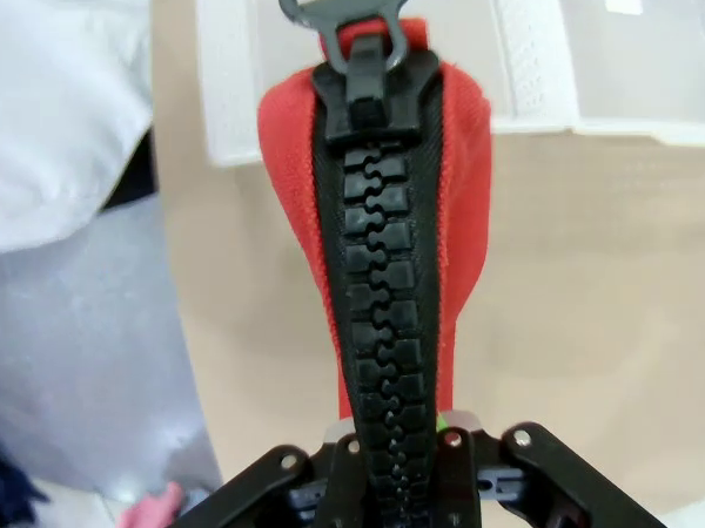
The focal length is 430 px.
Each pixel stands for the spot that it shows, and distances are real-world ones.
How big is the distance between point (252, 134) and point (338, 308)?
0.212 metres

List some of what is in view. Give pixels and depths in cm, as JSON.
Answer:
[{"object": "black zipper", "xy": [377, 279], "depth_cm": 8.0}]

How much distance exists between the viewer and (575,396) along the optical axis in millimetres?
330

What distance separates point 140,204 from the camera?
4.183 feet

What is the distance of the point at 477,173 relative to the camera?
11.2 cm

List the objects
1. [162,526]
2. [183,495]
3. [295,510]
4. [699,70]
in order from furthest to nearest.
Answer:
[183,495], [162,526], [699,70], [295,510]

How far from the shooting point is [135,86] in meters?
0.322

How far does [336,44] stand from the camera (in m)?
0.096

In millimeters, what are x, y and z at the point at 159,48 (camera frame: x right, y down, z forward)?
(-161, -180, 299)

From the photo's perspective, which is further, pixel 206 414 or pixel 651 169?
pixel 206 414

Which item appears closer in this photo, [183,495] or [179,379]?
[179,379]

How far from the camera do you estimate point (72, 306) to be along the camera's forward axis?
4.539 ft

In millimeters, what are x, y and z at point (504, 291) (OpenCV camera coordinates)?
(118, 21, 317)

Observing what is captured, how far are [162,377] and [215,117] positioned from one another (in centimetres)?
139.3

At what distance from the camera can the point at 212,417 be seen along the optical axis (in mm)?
365

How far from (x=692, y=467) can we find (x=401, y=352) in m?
0.508

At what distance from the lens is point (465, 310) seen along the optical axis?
0.322 metres

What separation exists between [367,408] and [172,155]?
30.0 centimetres
